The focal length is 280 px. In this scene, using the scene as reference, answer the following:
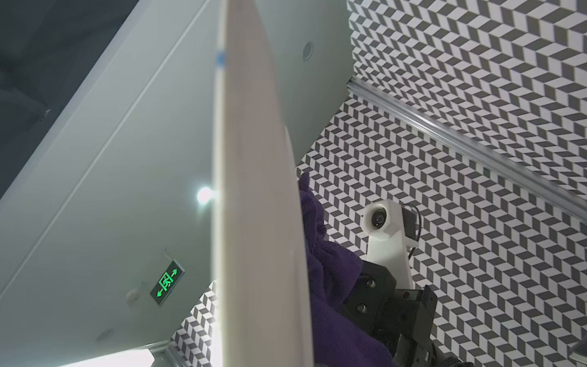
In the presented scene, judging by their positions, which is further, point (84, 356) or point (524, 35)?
point (84, 356)

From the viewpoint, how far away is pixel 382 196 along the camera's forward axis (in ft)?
2.599

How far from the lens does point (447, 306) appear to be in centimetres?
67.1

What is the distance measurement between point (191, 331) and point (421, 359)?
2.668 ft

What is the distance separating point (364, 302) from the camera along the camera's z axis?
0.219 meters

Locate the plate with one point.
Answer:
[251, 216]

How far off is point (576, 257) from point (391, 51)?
0.603m

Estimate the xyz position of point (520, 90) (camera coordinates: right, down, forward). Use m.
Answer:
(0.422, -0.159, 0.566)

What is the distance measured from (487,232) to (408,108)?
1.212ft

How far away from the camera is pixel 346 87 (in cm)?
90.1

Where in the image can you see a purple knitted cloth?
(337, 331)

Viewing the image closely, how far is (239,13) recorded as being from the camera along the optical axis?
78 millimetres

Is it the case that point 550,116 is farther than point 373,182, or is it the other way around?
point 373,182

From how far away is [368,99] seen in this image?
88.1 cm

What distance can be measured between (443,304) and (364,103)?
56.8 centimetres

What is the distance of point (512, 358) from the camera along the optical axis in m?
0.605

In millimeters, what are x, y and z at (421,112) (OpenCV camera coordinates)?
(351, -177, 814)

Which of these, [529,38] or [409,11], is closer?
[529,38]

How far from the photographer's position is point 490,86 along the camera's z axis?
0.604m
